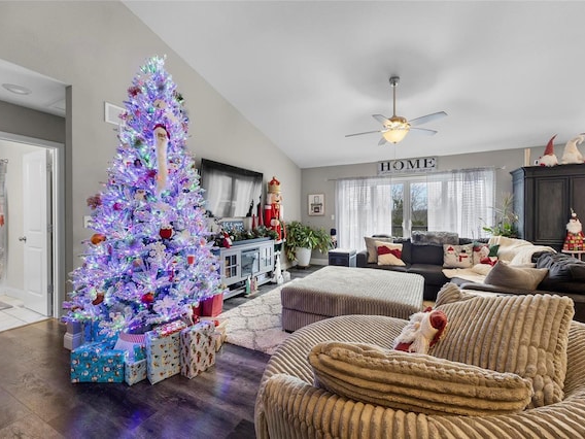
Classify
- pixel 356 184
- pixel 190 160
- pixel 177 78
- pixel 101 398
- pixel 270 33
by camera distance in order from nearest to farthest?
1. pixel 101 398
2. pixel 190 160
3. pixel 270 33
4. pixel 177 78
5. pixel 356 184

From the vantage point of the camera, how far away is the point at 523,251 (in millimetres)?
3048

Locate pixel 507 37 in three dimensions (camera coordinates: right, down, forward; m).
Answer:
(2.21, -1.87, 2.68)

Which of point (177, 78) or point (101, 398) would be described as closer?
point (101, 398)

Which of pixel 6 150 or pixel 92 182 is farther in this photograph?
pixel 6 150

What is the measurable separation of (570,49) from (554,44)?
0.22 m

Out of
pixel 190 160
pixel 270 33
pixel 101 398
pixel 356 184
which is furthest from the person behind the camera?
pixel 356 184

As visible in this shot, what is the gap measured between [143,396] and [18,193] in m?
3.75

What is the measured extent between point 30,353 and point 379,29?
4.47 meters

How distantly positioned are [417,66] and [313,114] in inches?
69.7

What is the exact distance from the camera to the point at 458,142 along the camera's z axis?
15.9 feet

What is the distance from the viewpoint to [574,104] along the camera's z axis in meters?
3.50

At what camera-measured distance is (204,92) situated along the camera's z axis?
4.06 meters

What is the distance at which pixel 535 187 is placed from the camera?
13.5 ft

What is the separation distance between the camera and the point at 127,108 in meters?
2.36

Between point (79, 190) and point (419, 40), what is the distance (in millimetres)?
3797

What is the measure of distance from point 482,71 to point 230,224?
409cm

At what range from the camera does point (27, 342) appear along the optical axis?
8.65 ft

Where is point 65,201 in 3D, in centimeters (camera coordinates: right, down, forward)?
(-235, -19, 292)

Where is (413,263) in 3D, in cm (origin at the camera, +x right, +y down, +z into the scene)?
(199, 72, 433)

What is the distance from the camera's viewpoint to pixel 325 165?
658 cm

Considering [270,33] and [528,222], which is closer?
[270,33]

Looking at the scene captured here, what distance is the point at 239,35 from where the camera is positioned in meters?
3.17
